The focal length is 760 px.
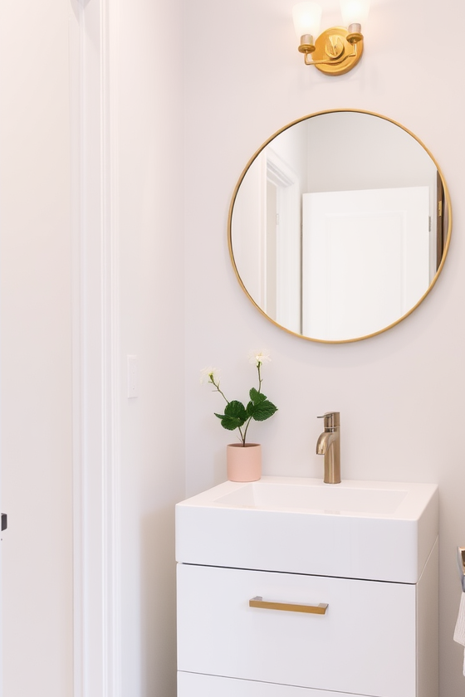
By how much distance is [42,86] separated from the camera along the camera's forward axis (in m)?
2.02

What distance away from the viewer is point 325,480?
217 centimetres

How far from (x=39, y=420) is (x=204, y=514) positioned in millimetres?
501

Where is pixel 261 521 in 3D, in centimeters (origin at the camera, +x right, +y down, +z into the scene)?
(7, 41, 178)

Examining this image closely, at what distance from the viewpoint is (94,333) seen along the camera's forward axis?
183 cm

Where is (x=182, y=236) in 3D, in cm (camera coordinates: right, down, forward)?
(-16, -35, 243)

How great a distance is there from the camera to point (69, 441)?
6.32ft

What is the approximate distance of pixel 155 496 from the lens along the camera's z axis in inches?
83.9

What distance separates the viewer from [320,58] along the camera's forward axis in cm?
228

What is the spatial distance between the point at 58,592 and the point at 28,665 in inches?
8.8

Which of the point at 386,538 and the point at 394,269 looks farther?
the point at 394,269

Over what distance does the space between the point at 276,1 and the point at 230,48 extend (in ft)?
0.63

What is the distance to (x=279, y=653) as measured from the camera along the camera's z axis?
1.76m

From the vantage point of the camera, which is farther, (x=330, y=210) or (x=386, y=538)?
(x=330, y=210)

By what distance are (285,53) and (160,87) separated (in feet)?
1.31

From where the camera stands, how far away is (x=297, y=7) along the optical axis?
2.26m

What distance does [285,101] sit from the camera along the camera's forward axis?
7.71 feet

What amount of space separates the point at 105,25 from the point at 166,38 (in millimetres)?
474

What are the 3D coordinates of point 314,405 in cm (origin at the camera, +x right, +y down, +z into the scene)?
(25, 17, 229)

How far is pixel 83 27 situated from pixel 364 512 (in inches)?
55.7

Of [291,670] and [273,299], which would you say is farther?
[273,299]
